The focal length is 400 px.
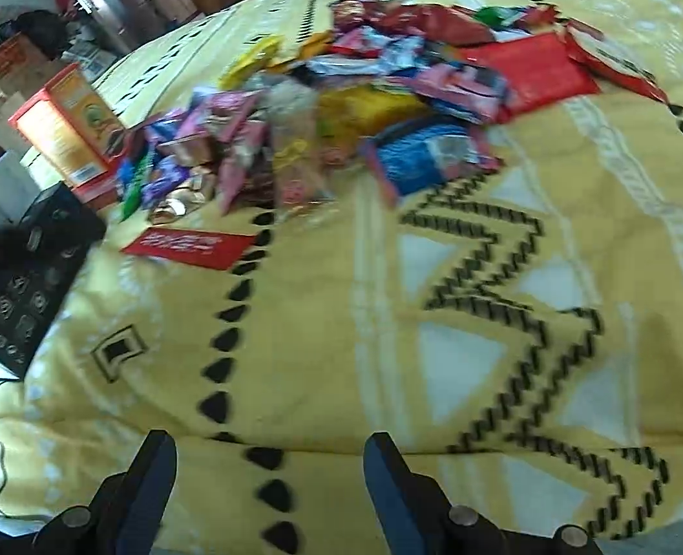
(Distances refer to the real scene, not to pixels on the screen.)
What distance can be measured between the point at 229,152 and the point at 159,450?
0.790ft

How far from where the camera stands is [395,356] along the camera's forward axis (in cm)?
15.2

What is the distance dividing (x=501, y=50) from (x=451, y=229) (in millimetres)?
167

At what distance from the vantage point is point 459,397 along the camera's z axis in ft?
0.442

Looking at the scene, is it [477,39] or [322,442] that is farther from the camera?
[477,39]

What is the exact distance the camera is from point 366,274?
7.68 inches

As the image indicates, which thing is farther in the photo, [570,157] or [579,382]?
[570,157]

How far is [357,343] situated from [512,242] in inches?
3.51

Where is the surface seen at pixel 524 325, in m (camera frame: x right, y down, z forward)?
(0.067, 0.015, 0.132)

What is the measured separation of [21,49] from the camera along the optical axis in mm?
1208

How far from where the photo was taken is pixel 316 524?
0.130m

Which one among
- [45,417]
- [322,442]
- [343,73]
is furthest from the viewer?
[343,73]

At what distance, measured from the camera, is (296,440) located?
148 millimetres

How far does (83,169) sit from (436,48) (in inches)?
15.71

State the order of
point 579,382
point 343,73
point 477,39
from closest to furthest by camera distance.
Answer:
point 579,382 < point 477,39 < point 343,73

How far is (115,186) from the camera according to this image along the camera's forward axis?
37.1cm

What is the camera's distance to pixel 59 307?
11.22 inches

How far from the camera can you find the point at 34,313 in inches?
10.18

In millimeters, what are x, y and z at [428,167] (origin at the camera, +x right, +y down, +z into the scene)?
(51, -65, 222)

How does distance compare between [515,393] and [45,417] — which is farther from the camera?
[45,417]

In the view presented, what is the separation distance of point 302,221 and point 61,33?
7.726ft

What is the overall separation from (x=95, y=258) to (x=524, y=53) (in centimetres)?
39.3

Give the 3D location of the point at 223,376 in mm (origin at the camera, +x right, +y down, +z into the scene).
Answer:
(-53, 45, 170)
